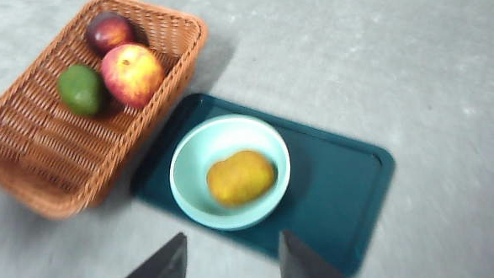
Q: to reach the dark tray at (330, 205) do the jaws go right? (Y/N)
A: Y.
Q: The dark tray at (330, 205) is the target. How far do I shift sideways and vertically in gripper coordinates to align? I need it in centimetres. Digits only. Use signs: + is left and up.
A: -10.3, -12.3
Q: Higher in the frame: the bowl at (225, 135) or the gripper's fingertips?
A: The bowl at (225, 135).
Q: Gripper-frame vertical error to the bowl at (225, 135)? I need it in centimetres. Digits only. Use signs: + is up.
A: -6.1
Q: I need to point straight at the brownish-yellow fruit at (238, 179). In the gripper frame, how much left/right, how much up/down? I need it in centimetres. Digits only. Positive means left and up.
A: -0.7, -8.7
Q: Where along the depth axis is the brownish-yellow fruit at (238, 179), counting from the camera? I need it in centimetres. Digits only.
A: 37.4
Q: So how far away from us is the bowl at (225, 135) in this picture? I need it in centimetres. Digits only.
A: 41.8
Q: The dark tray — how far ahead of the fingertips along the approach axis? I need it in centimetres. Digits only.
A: 24.7
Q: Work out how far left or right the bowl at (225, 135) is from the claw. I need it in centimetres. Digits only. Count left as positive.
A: +0.6
